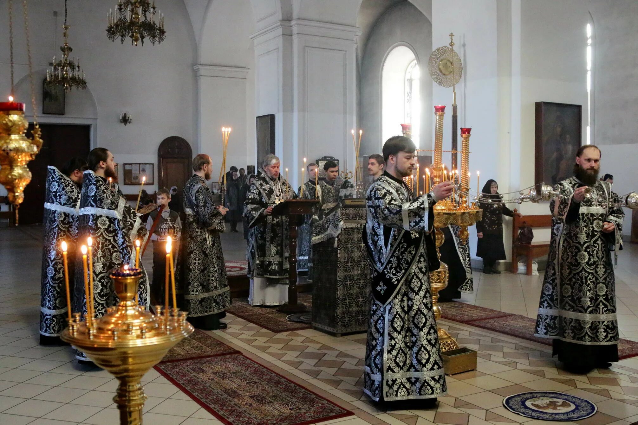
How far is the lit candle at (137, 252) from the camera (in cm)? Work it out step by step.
Edges: (137, 239), (137, 268)
Actual size: about 12.1 cm
Size in the image = 268 - 239 = 29 px
Focal length: about 640 px
Distance = focal length * actual size / size in the image = 640 * 12.1 / 29 = 267.0 cm
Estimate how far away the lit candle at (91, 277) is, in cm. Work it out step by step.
Edges: (90, 236), (92, 318)
Actual size: about 26.5 cm
Size in the image = sqrt((92 - 90)^2 + (318 - 236)^2) = 82 px
Distance = focal length * actual size / size in the image = 640 * 26.5 / 82 = 206.8 cm
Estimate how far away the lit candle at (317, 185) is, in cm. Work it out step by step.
Edges: (317, 166), (319, 199)
Actual size: about 36.5 cm
Size in the image = sqrt((319 - 317)^2 + (199 - 166)^2) = 33 px
Distance = focal length * actual size / size in the image = 640 * 36.5 / 33 = 707.9 cm
